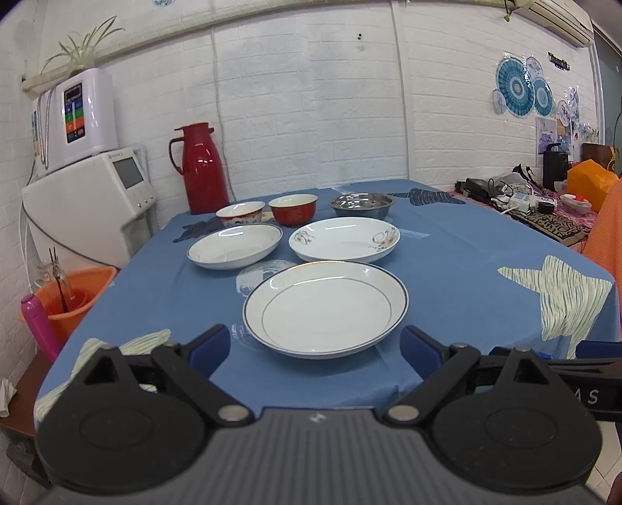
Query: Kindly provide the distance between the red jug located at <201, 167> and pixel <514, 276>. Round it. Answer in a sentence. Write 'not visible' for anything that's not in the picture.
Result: It comes to 85 centimeters.
